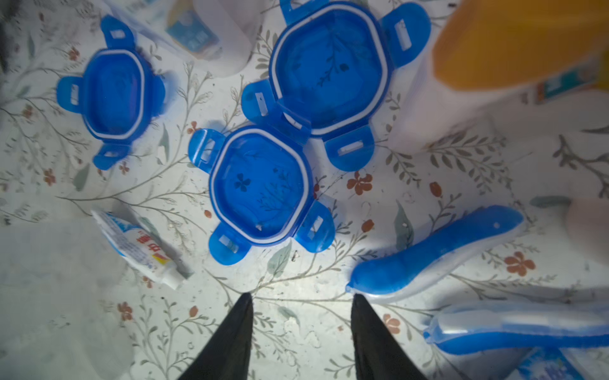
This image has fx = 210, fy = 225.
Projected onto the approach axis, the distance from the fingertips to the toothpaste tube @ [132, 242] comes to 9 cm.
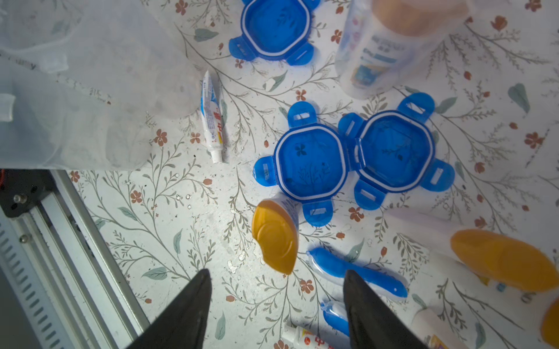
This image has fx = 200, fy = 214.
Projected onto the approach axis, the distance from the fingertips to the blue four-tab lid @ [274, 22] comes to 23 cm.
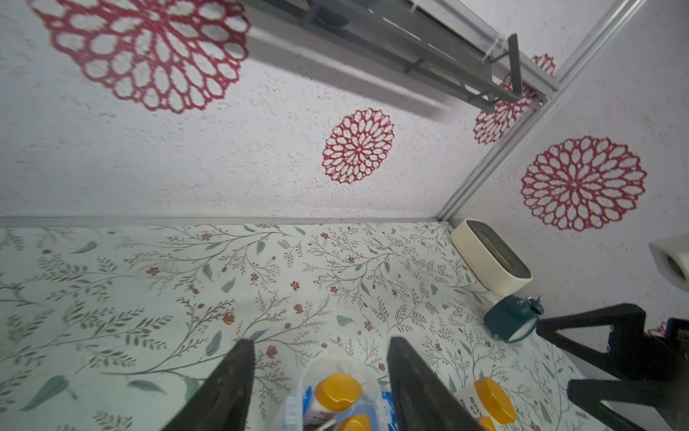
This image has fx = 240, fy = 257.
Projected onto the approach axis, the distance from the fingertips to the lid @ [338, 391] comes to 6 cm.
